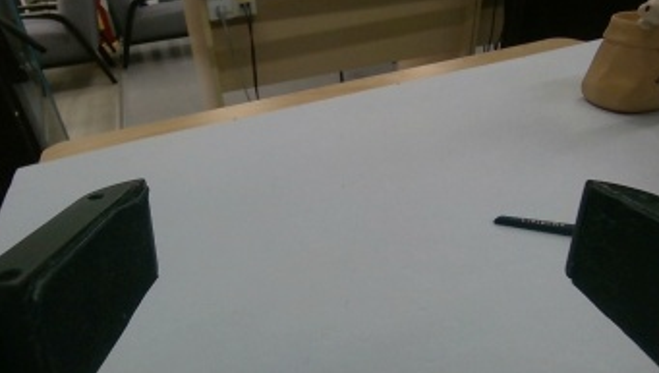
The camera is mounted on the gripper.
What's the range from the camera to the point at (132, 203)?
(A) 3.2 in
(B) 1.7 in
A

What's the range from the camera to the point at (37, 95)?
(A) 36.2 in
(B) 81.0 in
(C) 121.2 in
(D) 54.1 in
D

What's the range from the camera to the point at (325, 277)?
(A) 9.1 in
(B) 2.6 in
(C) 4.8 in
A

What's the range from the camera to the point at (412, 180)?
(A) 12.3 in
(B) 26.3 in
A

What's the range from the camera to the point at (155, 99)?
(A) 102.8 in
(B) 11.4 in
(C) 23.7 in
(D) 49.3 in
A

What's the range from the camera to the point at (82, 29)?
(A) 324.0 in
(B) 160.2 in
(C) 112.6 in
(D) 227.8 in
C

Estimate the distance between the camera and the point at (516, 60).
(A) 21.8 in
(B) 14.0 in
A

